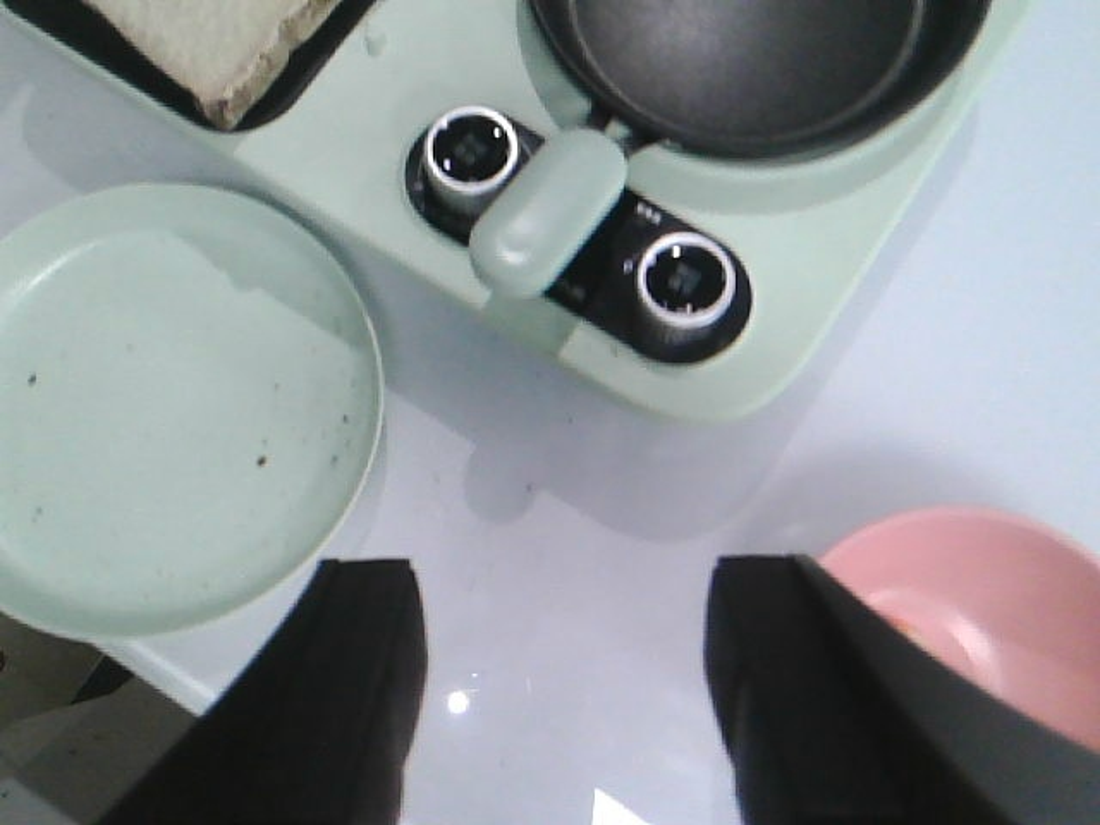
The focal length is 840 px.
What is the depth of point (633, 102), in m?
0.303
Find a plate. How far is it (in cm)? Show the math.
Position in the image: (157, 415)
Endpoints: (192, 186), (192, 626)
Size in pixels = 626 - 186 = 440 px
True size ~ 17.5 cm
Distance from the camera = focal length * true size / size in pixels = 840 * 17.5 / 440 = 33.4 cm
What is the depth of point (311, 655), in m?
0.089
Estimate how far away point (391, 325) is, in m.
0.356
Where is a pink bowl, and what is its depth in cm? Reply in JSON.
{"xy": [980, 602], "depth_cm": 31.4}
